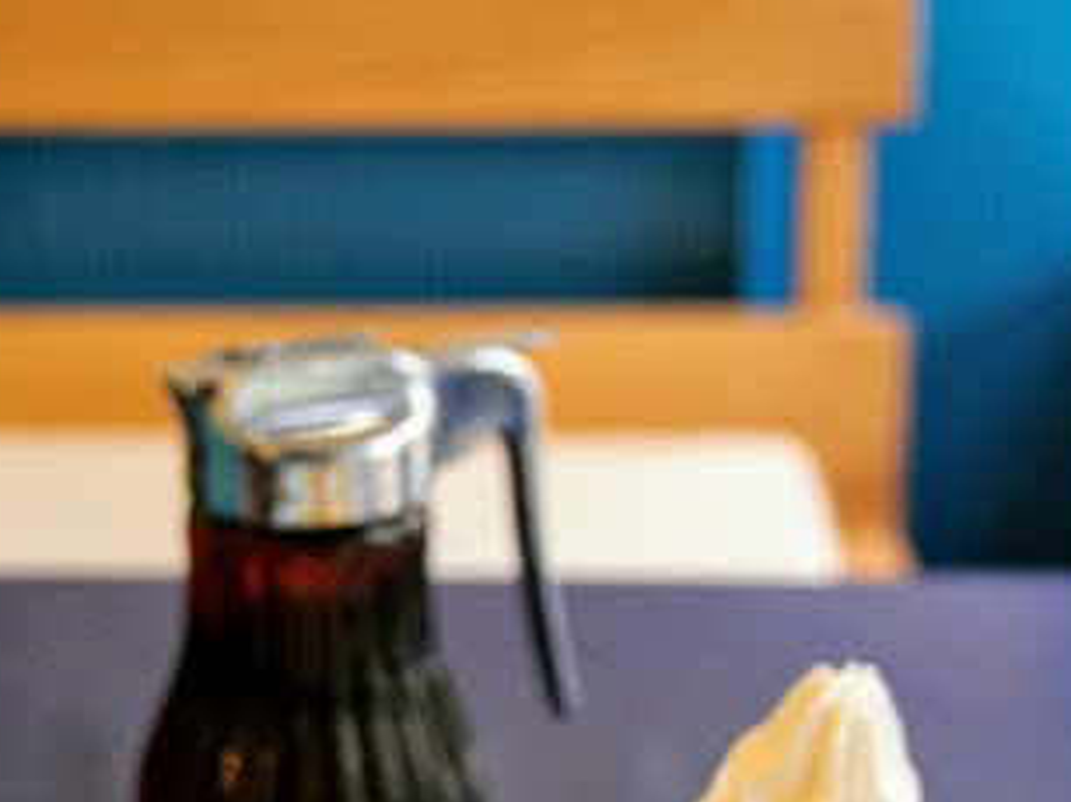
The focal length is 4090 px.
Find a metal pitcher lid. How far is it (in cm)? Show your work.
Pixel: (309, 432)
Endpoints: (190, 432), (432, 436)
Apparent span = sqrt((432 - 190)^2 + (436 - 432)^2) = 242 px
True span ≈ 4.2 cm
Distance from the camera = focal length * true span / apparent span = 4090 * 4.2 / 242 = 71.0 cm
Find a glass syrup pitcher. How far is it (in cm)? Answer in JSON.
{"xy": [330, 639], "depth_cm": 73.2}
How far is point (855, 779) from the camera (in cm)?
70.3
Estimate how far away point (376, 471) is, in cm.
71.3
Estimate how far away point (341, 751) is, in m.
0.734
